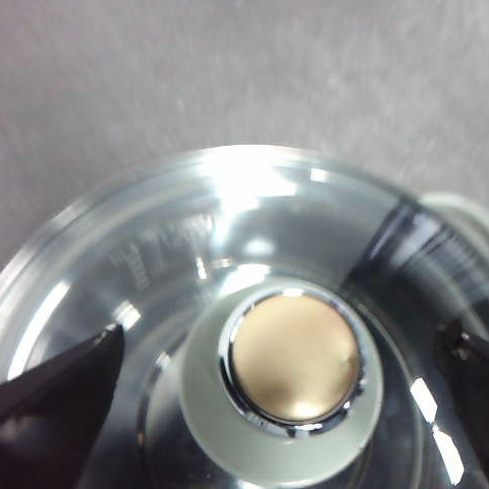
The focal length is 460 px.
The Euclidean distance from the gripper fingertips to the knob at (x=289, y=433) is 2.9 centimetres.
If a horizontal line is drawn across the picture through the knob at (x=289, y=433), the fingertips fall above it.
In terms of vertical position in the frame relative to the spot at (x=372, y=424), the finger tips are further up.
